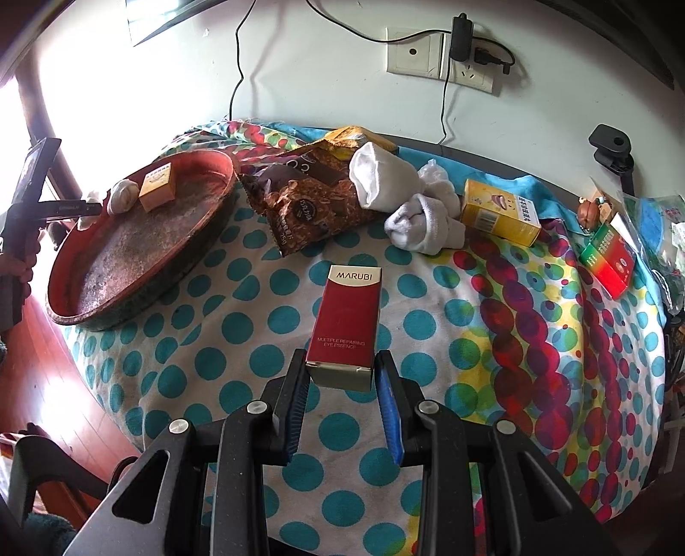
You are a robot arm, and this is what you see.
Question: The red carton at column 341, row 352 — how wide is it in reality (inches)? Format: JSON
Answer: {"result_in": 1.1}

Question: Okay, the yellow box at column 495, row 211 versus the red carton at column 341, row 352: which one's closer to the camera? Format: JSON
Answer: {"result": "red carton"}

